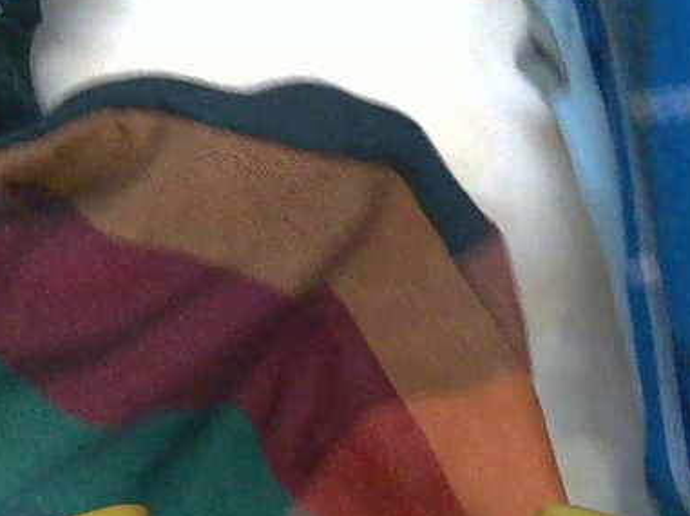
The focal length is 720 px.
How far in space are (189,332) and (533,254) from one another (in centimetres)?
9.4

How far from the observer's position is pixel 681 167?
13.3 centimetres

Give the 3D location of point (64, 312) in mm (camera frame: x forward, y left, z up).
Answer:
(174, 69, -13)

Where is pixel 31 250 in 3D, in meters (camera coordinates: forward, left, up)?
(0.175, 0.078, 0.002)

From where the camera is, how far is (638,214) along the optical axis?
146mm

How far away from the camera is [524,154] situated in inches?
7.75

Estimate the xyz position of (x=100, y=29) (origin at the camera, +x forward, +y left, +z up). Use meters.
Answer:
(0.183, 0.063, 0.058)

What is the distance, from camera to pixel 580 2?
0.537 ft

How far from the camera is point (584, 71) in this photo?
0.17 metres

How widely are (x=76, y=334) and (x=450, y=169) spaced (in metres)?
0.11

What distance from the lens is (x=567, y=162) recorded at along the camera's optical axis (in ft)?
0.65

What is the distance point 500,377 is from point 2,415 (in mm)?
123

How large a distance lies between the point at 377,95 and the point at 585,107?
2.14 inches

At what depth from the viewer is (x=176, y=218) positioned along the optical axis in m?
0.18

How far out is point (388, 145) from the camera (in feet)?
0.61

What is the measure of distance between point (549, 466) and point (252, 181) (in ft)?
0.34

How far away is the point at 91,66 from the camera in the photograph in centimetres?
18.2

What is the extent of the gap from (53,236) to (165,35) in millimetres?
59
